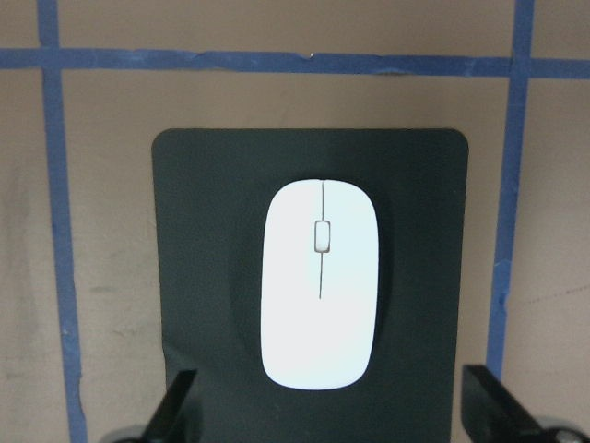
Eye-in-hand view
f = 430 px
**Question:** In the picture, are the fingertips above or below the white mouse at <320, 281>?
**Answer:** below

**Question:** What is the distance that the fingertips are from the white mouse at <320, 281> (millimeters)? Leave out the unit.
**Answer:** 62

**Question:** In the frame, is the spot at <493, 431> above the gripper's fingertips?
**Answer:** no

